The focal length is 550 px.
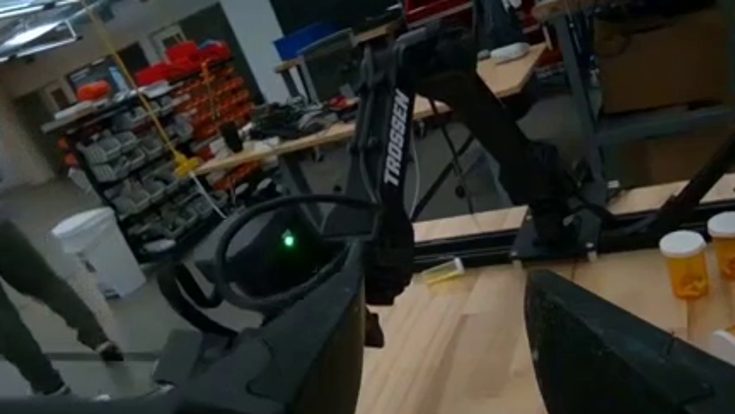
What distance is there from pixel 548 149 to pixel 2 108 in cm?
615.2

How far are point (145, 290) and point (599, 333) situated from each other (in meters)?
4.187

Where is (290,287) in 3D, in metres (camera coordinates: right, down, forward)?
(-0.049, 0.052, 0.361)

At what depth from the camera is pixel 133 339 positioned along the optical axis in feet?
10.650

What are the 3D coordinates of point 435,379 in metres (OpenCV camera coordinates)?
(0.082, 0.205, 0.655)

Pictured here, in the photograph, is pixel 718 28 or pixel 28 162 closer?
pixel 718 28

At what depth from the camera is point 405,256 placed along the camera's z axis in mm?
430

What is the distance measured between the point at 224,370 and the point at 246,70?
5.506 metres

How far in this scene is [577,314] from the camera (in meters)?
0.082

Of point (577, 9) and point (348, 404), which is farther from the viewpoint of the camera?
point (577, 9)

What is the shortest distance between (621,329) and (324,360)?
4.2 cm

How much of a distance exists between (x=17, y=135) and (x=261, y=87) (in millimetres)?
2433

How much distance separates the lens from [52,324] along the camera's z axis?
3941 millimetres

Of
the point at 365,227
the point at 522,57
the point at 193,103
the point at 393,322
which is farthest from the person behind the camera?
the point at 193,103

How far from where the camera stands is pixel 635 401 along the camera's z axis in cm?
6.6

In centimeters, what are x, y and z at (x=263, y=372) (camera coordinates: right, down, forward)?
(-1.2, 1.9, 6.6)

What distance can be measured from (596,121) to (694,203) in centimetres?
177.4

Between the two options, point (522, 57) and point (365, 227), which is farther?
point (522, 57)

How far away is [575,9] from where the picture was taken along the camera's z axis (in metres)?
2.084

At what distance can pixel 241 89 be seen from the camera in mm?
4929

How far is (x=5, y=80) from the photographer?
18.091ft

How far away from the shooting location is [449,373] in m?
0.654

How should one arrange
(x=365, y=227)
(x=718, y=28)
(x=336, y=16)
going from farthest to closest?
(x=336, y=16), (x=718, y=28), (x=365, y=227)
